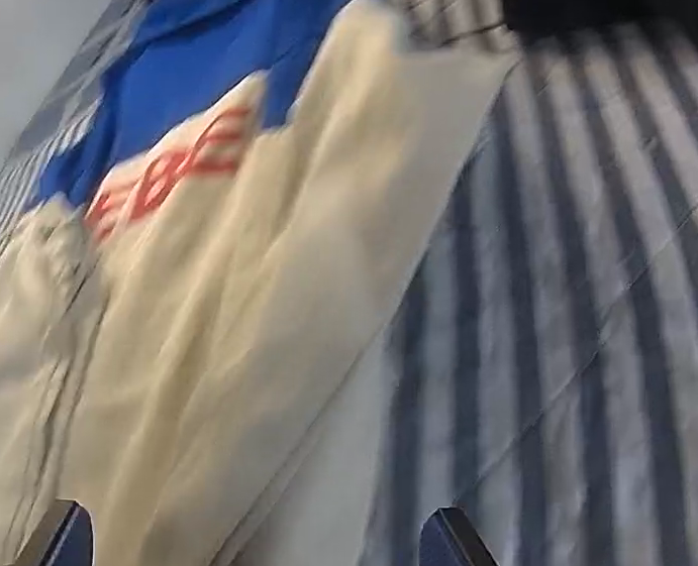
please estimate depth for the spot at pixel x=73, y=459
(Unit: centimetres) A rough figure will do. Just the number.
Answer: 27
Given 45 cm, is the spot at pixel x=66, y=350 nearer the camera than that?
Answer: yep
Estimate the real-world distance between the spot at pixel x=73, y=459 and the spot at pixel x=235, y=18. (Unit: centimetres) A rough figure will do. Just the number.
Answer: 39
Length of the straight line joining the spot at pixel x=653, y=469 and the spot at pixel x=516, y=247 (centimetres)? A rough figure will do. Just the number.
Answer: 10
